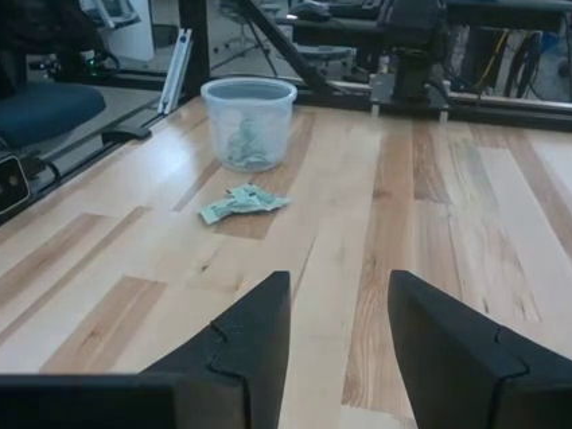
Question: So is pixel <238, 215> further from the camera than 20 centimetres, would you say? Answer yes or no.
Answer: yes

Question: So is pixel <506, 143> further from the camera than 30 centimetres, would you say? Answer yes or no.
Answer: yes

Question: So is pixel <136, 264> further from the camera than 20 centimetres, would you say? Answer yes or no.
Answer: yes

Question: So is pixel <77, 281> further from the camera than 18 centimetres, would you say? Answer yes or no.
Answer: yes

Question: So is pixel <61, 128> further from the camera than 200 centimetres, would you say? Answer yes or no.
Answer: no

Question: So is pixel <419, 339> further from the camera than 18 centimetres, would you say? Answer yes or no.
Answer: no

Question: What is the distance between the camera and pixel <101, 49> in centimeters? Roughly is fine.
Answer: roughly 82 centimetres

